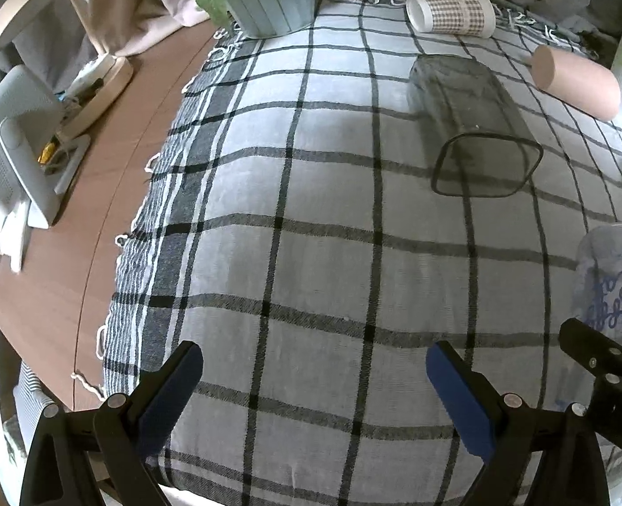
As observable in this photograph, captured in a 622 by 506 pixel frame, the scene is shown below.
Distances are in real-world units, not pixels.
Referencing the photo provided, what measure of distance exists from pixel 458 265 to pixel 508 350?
0.061m

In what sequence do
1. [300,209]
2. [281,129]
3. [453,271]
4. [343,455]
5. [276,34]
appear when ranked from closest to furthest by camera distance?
[343,455]
[453,271]
[300,209]
[281,129]
[276,34]

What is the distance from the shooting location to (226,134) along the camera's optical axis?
20.1cm

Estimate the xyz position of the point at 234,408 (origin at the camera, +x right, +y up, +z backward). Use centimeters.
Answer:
(-4.5, -8.9, -13.6)

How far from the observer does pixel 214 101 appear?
22.1cm

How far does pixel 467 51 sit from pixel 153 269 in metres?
0.375

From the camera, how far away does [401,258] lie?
151 millimetres

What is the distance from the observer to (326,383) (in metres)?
0.135

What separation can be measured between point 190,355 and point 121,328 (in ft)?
0.402

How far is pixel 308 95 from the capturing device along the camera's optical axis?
20.4 centimetres

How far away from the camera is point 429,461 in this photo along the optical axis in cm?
11.0

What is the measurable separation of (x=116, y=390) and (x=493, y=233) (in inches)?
11.30

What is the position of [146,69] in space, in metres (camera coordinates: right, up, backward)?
(-0.264, 0.299, -0.308)

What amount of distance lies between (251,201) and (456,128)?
0.131 meters

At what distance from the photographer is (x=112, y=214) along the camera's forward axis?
0.681ft

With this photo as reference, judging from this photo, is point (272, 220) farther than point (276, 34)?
No

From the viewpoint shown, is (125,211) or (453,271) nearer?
(453,271)

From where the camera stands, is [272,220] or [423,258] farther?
[272,220]

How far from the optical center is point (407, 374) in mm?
130

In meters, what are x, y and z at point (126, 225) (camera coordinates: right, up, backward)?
(-0.160, 0.025, -0.199)

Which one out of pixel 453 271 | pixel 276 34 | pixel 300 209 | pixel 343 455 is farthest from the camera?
pixel 276 34

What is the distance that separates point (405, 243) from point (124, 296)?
0.202 m

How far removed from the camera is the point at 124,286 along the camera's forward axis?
176 millimetres
